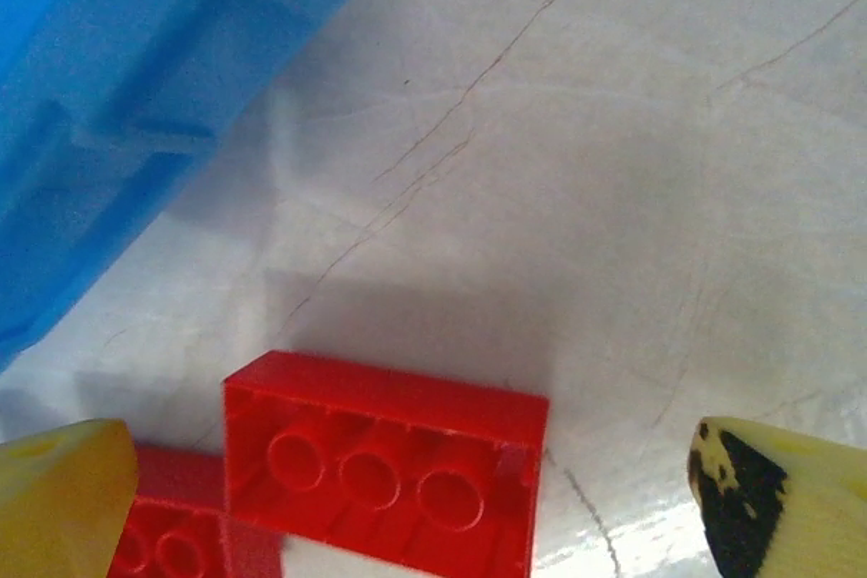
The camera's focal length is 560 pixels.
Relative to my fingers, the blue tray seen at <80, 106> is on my left.
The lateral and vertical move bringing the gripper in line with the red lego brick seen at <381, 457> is 0.6 cm left and 1.3 cm down.
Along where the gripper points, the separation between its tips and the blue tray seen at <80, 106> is 0.6 cm.
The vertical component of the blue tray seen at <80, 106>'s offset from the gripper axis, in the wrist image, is 5.5 cm up.
